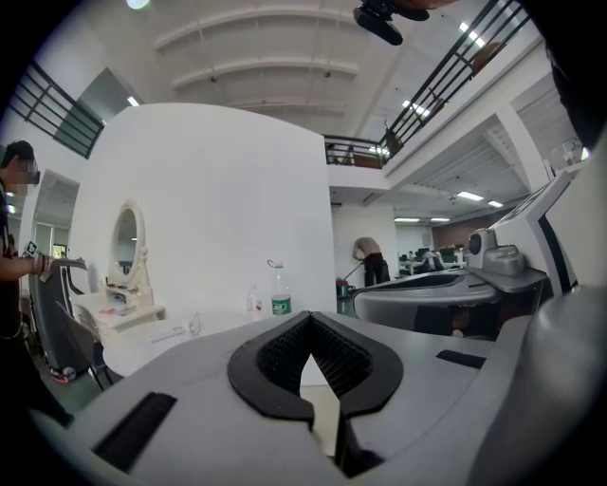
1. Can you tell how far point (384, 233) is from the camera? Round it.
About 3.51 metres.
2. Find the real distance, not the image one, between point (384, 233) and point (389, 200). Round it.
About 0.86 metres.
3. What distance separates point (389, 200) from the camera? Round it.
About 3.37 metres.
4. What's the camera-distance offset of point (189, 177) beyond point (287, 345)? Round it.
About 0.69 metres.
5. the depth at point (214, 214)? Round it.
About 0.78 metres.
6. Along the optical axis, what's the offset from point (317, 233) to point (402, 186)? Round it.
About 1.67 metres.
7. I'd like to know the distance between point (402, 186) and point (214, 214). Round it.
About 3.24 metres.
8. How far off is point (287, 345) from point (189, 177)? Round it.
About 1.16 metres.
